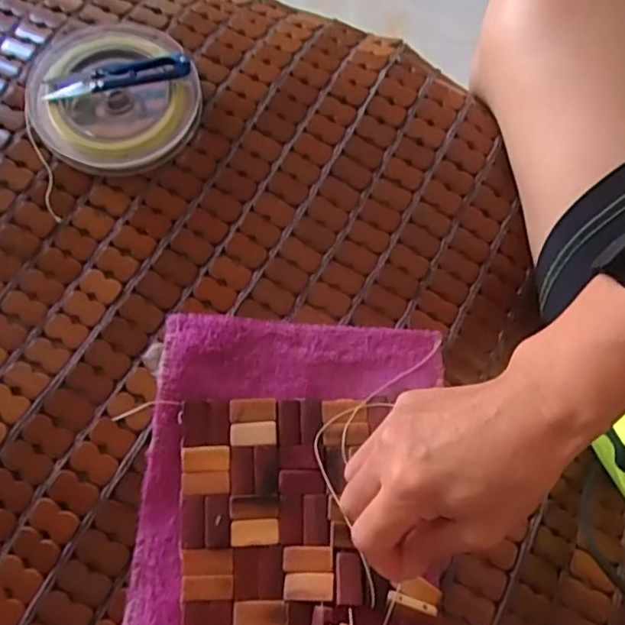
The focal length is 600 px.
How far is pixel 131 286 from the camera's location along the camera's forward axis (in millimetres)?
395

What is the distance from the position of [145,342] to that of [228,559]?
141 mm

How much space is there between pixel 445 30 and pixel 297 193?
25.36 inches

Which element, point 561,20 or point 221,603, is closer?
point 221,603

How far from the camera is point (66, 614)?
0.334m

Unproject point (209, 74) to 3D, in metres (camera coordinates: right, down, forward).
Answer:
(-0.076, -0.175, 0.445)

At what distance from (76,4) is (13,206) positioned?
17.6 cm

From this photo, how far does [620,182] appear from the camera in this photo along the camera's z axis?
351mm

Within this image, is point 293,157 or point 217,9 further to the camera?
point 217,9

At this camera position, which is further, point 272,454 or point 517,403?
point 272,454

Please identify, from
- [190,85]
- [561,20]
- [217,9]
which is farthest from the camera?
[217,9]

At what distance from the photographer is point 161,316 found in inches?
15.39

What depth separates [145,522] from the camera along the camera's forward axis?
345mm

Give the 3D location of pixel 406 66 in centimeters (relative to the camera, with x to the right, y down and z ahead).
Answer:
(7.1, -18.6, 45.7)

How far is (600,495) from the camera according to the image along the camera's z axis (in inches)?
15.68

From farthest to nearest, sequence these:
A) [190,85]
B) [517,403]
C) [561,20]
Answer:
[190,85], [561,20], [517,403]

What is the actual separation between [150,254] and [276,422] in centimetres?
14.0

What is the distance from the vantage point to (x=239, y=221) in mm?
415

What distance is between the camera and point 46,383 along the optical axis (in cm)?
37.0

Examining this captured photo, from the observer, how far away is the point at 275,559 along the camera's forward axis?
340 mm

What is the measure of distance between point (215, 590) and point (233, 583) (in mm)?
11

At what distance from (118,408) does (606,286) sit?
0.912 ft

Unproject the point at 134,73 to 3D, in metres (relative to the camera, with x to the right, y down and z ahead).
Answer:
(-0.123, -0.164, 0.416)
